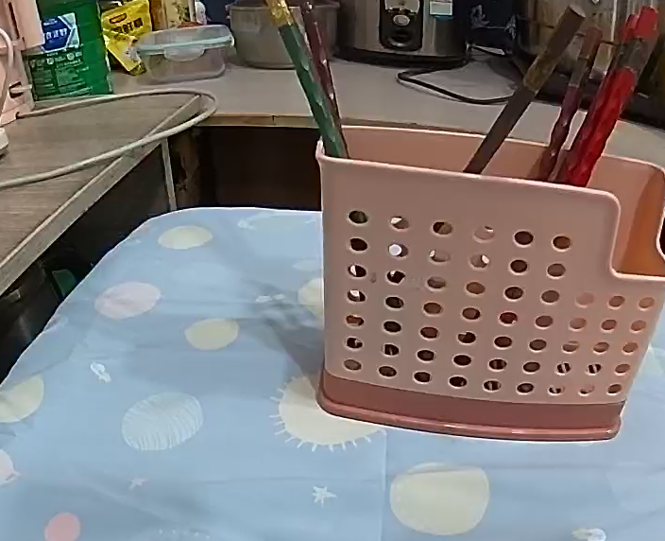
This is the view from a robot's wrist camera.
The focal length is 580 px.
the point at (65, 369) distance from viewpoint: 34.1 cm
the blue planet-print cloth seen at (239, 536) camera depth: 24.5 cm
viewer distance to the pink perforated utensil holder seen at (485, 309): 27.3 cm
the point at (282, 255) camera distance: 46.7 cm
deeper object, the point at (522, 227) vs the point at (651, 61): the point at (651, 61)
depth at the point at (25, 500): 25.1 cm
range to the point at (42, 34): 61.0 cm
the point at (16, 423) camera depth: 29.8 cm
